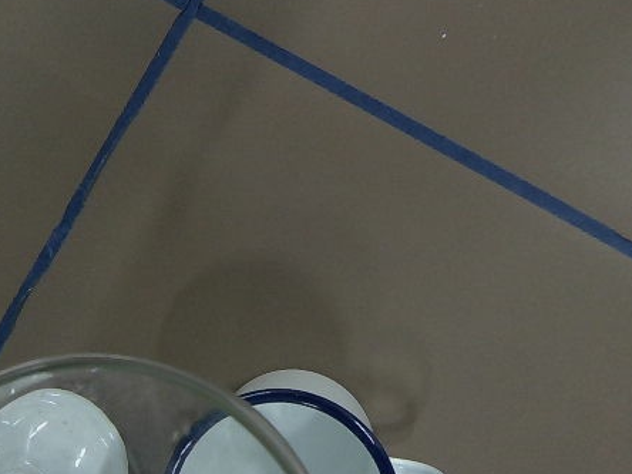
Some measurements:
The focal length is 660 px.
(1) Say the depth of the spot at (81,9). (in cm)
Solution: Looks like 42 cm.
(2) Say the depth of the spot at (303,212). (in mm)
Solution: About 413 mm from the camera.
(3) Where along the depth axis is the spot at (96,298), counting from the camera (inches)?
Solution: It's about 16 in away.
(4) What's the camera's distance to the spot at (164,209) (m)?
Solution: Depth: 0.42 m.
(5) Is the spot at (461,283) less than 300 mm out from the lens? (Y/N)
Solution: N
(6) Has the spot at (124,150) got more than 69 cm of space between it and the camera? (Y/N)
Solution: N
